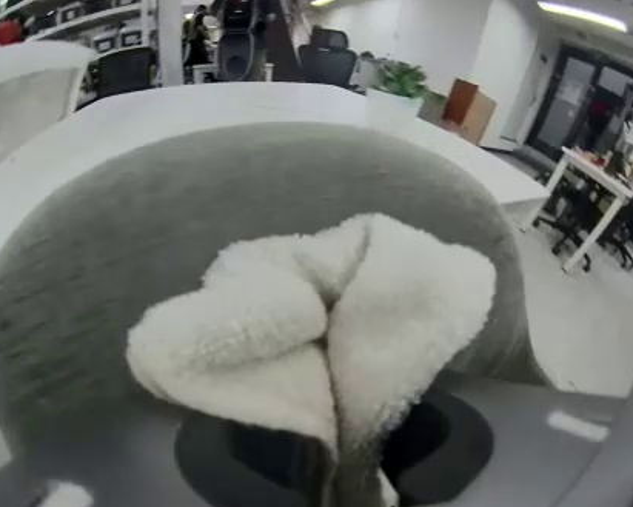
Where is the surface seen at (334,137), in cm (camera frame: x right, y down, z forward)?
(0.6, -3.7, 6.9)

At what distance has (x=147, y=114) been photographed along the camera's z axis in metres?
0.259

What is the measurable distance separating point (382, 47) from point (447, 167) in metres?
5.383

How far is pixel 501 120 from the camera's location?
120.89 inches

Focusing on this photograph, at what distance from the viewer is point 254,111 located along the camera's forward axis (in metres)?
0.278

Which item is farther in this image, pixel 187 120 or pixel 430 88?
pixel 430 88

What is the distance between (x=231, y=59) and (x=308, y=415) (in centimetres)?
235.9

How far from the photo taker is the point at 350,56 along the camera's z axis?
4.942ft

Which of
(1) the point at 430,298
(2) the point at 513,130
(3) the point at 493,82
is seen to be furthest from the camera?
(2) the point at 513,130

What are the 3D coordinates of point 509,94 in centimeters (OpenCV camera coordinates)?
(323.3, -263.0, 269.5)

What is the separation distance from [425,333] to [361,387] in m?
0.027

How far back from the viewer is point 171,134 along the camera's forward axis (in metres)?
0.195

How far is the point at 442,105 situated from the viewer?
2719 mm

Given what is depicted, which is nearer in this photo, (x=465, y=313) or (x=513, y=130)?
(x=465, y=313)

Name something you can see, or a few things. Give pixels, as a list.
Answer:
- cloth (333, 313)
- chair (117, 250)

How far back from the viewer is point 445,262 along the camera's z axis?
0.069 m

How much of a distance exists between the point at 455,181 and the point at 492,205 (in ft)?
0.087

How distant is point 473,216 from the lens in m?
0.083
